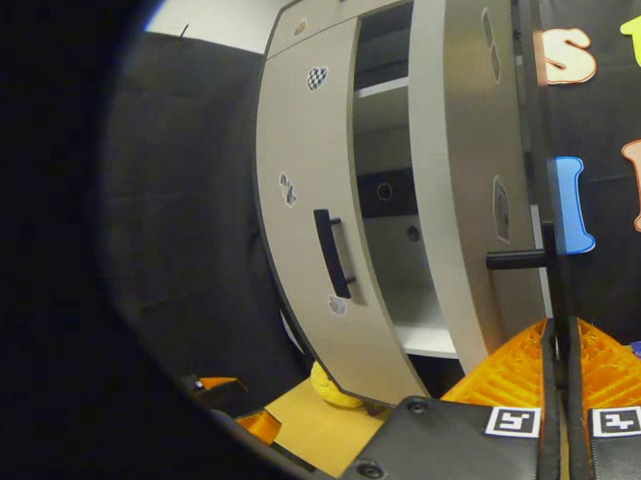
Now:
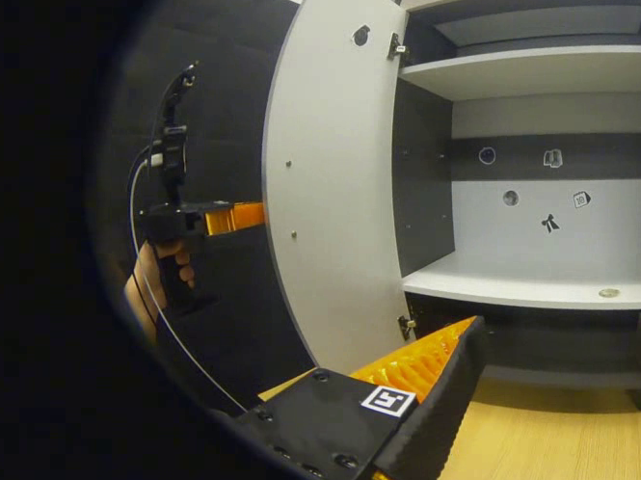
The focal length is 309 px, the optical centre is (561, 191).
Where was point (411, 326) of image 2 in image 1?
hidden
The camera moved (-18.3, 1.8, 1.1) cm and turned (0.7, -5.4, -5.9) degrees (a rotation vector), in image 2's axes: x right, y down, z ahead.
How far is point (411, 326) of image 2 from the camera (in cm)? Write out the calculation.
Match in image 1: hidden, so can't triangulate
Estimated depth ~ 48.0 cm
